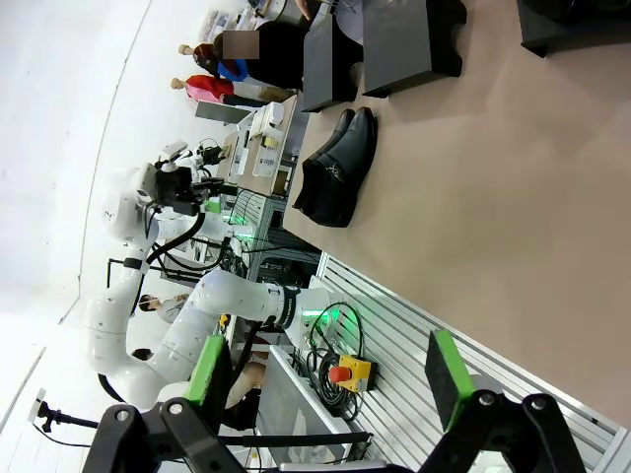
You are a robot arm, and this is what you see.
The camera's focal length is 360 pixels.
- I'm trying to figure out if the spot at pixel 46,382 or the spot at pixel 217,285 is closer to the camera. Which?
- the spot at pixel 217,285
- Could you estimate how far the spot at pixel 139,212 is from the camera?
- about 74.6 centimetres
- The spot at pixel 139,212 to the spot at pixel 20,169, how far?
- about 495.5 centimetres
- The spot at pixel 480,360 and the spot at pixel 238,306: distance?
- about 62.9 centimetres
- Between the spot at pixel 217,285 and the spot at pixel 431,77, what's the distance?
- about 69.4 centimetres
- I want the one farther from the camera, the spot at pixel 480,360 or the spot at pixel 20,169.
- the spot at pixel 20,169
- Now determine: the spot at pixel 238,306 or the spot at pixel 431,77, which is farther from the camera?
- the spot at pixel 238,306
